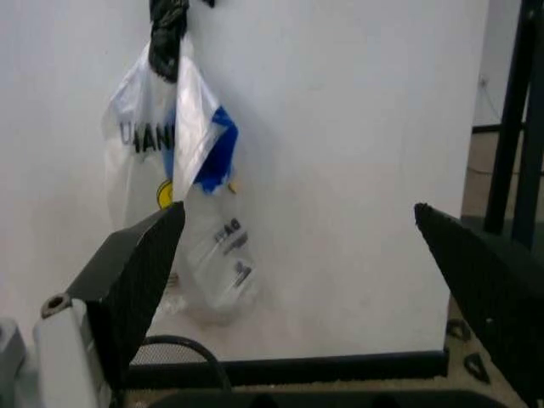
Could you estimate how far point (228, 189) is from the camera, in mm? Return JSON. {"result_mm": 504}
Of point (416, 354) and point (444, 165), which sits deeper in the scene? Return JSON. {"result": "point (416, 354)"}
Give the range difference of point (421, 360) relative to point (140, 155). (Unit: mm) Return JSON. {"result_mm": 118}
At what distance from the camera does point (195, 108) appear, in mm? Return JSON. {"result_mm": 408}
Work out how far point (113, 206) is from the camera's viewpoint. (Unit: mm) Return JSON. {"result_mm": 516}
If I drew a straight line from point (421, 360) to point (416, 354), how long would it be, in mm? Return JSON. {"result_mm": 14}
